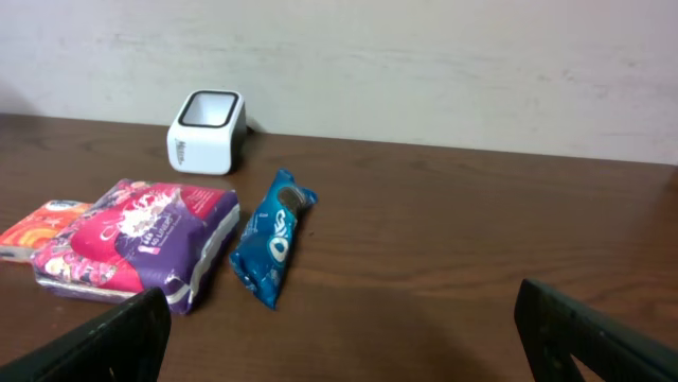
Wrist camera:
Point (286,118) is less than 40 inches from camera, true? Return JSON.
=> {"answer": true}
Where along the depth axis is point (39,255), counting from the camera (inches)? Return JSON.
=> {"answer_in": 10.5}
Now determine: point (227,301) or point (632,84), which is farther from the camera? Return JSON.
=> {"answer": "point (632,84)"}
